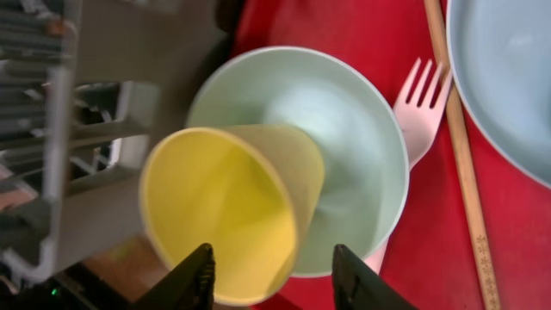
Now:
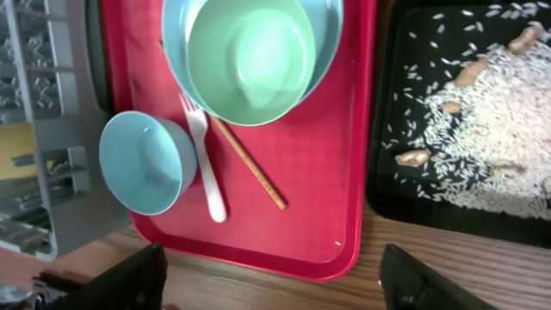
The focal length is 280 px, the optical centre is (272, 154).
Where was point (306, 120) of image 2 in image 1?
out of view
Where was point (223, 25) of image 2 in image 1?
out of view
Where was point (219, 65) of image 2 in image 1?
out of view
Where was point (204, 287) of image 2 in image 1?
out of view
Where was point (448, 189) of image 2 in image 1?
out of view
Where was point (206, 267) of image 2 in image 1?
out of view
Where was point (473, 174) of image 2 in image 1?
out of view
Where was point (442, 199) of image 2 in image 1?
out of view
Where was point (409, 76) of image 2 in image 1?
out of view
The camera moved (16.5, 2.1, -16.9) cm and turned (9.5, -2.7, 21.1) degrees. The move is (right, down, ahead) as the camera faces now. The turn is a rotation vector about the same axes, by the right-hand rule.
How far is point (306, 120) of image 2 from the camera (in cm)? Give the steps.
In image 1: out of view, so can't triangulate
Estimated depth ≈ 28.4 cm
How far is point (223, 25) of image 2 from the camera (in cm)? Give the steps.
In image 1: out of view, so can't triangulate
Estimated depth ≈ 26.8 cm
